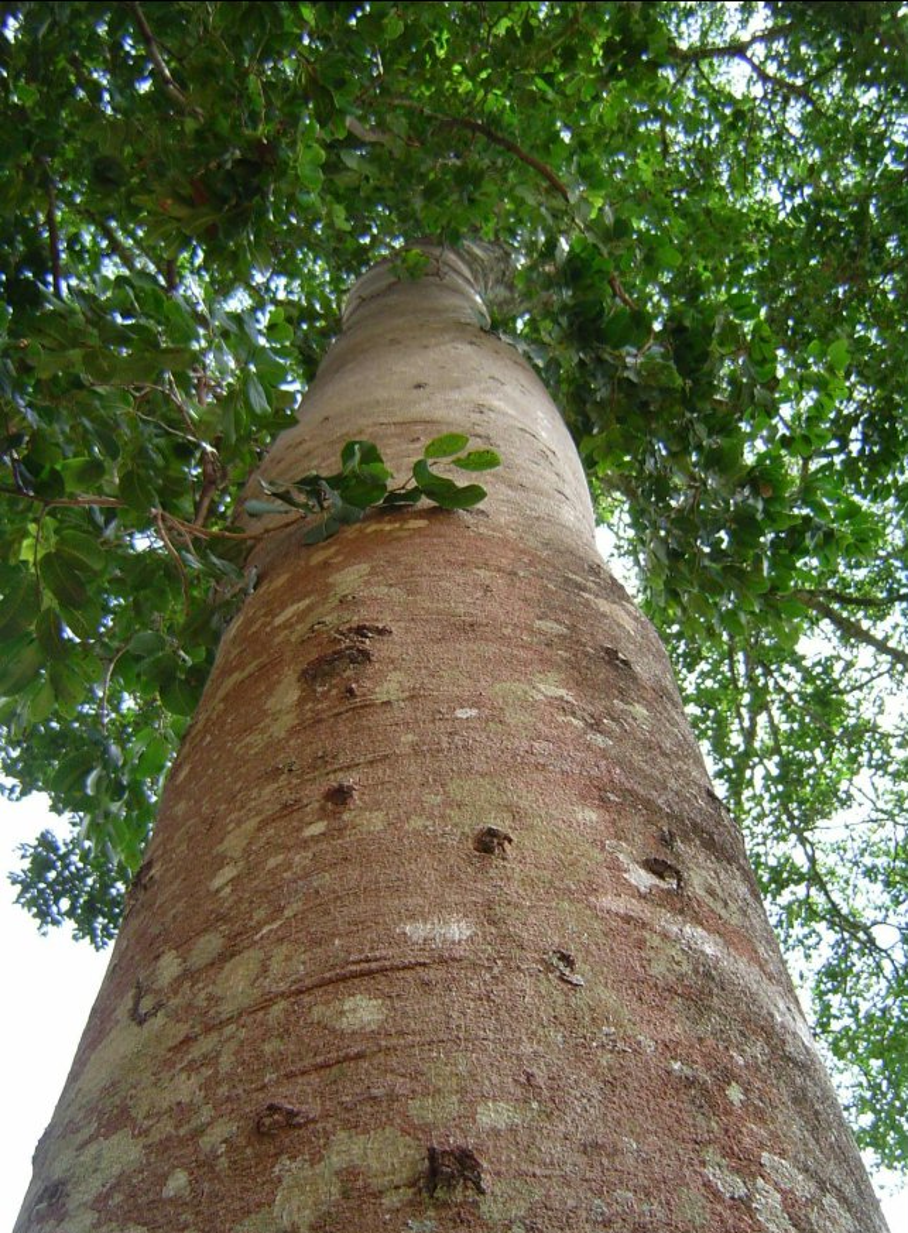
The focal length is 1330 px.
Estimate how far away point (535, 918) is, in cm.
174.7
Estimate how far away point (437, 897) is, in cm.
176.7
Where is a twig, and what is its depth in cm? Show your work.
Position in the image: (52, 232)
Endpoints: (45, 157), (58, 298)
Size in the image = √((58 - 45)² + (298 - 157)²) = 142 px
Physical size ≈ 40.0 cm
Depth = focal length · physical size / size in the image = 1330 · 40.0 / 142 = 374.6 cm
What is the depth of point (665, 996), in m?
1.716
